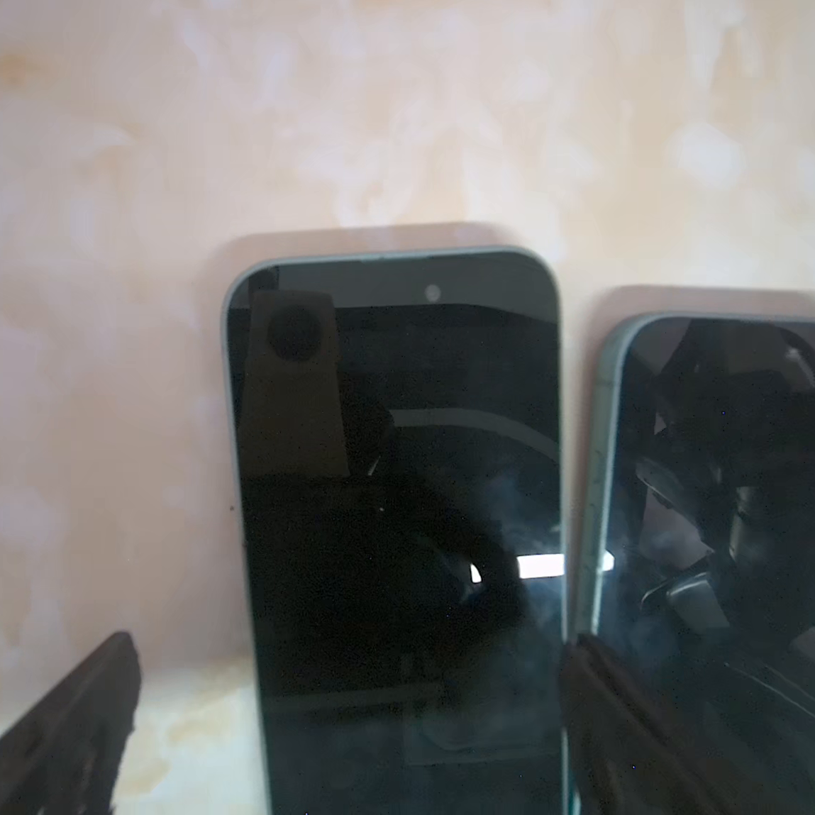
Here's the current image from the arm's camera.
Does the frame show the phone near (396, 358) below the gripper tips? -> no
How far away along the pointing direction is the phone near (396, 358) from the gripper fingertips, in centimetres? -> 3.2
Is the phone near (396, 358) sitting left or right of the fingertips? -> right
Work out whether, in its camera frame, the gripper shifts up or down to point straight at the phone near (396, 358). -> up
